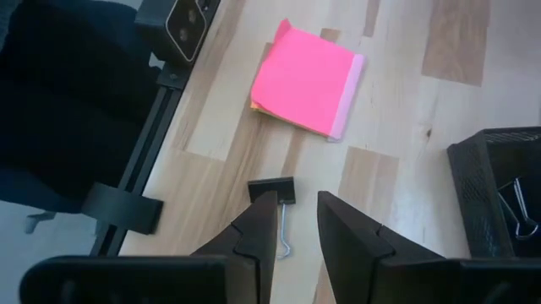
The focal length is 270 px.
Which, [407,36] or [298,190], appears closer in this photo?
[298,190]

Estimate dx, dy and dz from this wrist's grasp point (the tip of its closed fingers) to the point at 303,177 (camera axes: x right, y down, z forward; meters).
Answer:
(0.013, -0.001, 0.095)

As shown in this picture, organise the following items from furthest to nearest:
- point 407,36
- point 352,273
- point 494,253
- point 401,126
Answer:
point 407,36 → point 401,126 → point 494,253 → point 352,273

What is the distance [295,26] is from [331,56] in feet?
0.160

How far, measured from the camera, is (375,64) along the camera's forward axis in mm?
226

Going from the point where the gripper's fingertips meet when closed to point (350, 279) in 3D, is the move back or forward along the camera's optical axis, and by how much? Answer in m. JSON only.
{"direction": "back", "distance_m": 0.037}

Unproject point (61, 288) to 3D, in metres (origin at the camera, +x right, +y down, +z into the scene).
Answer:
(-0.028, 0.018, 0.036)

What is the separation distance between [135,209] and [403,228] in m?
0.192

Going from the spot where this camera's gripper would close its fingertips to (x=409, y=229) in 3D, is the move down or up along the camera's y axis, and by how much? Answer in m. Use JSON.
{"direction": "down", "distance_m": 0.034}

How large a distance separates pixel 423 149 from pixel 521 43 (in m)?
0.127

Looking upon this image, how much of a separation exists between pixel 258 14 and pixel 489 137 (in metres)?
0.206

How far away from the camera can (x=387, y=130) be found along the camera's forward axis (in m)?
0.210

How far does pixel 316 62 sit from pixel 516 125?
15.8 centimetres

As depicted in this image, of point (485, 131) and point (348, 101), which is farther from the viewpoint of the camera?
point (348, 101)

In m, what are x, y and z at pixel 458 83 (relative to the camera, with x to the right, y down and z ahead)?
(0.149, -0.057, 0.217)

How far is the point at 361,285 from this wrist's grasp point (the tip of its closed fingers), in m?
0.046

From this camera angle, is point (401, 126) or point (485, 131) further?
point (401, 126)

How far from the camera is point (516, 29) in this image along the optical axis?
0.226 m

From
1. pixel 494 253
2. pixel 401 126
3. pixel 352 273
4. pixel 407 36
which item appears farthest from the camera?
pixel 407 36

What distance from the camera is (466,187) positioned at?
18.1 centimetres

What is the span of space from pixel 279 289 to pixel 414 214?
10.8 cm

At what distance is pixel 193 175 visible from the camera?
8.25 inches

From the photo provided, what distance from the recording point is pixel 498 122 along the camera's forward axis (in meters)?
0.206

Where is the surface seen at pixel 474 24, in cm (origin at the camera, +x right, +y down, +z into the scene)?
(17.3, -11.0, 23.0)

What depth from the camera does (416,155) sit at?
7.98 inches

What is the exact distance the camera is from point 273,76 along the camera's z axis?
20.8cm

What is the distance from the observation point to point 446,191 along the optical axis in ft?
0.637
